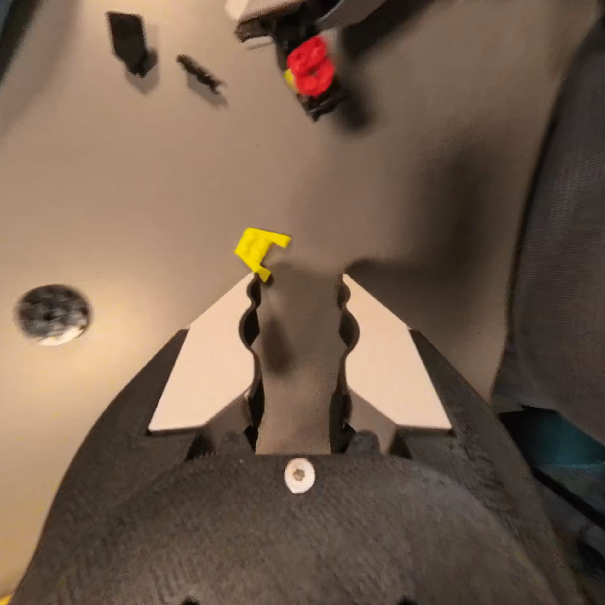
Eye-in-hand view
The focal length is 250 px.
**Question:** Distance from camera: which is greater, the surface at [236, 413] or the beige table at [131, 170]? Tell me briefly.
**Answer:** Looks like the beige table at [131, 170].

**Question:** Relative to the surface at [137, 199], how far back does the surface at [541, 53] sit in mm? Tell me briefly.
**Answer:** Looks like 26 millimeters.

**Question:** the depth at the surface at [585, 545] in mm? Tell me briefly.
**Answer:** It's 1158 millimeters away.

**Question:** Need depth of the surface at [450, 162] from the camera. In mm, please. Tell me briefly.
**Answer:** Looks like 168 millimeters.

